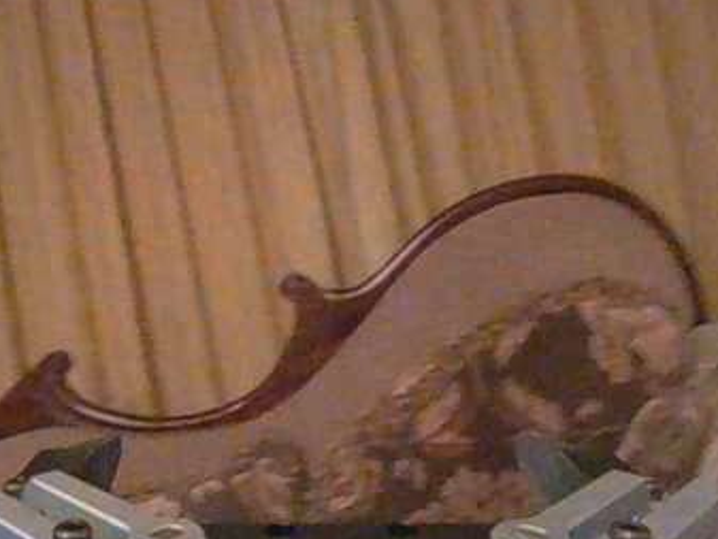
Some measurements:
the surface at (555, 350) camera depth	1.49 m
the surface at (124, 169) z-depth	2.29 m
nearest pick (the surface at (231, 39), the surface at (354, 303))	the surface at (354, 303)
